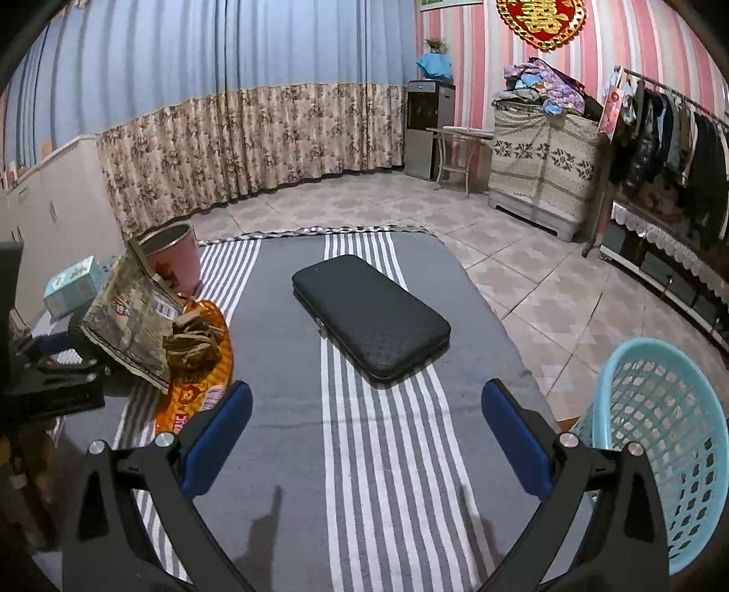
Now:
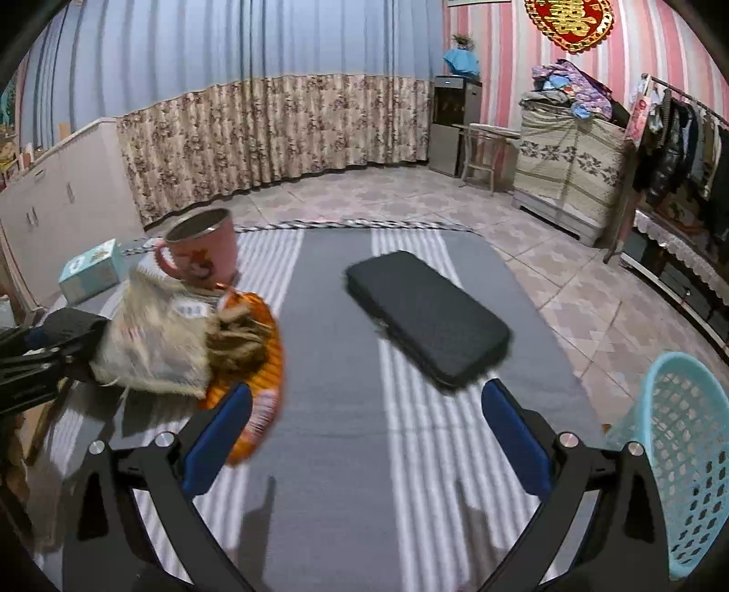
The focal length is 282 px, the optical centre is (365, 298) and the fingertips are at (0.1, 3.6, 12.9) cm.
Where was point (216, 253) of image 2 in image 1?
[178, 266]
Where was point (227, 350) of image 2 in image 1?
[182, 351]
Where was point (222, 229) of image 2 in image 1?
[184, 243]
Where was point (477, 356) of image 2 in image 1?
[411, 350]
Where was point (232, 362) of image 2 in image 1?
[185, 361]
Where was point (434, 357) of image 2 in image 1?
[368, 353]
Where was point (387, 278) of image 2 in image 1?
[330, 280]
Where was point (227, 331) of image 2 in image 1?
[180, 333]
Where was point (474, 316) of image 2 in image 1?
[413, 313]
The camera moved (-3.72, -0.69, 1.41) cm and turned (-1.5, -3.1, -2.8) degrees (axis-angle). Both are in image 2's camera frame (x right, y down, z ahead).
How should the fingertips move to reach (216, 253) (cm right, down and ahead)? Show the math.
Match in image 1: (178, 266)
Lens distortion: too large to triangulate
Estimated depth: about 24.3 cm
Right of the camera: about -14.4 cm
Down from the camera: about -4.4 cm
From the fingertips = (right, down, depth) - fingertips = (-14.4, -4.4, 24.3) - (0.1, 3.6, 12.9) = (-14.5, -8.0, 11.4) cm
Between the fingers? no
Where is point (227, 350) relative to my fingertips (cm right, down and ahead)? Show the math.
Match in image 1: (182, 351)
Lens distortion: too large to triangulate
Estimated depth: about 17.4 cm
Right of the camera: about -9.4 cm
Down from the camera: about 3.5 cm
From the fingertips = (right, down, depth) - fingertips = (-9.4, 3.5, 17.4) - (0.1, 3.6, 12.9) = (-9.5, -0.1, 4.5) cm
Between the fingers? no
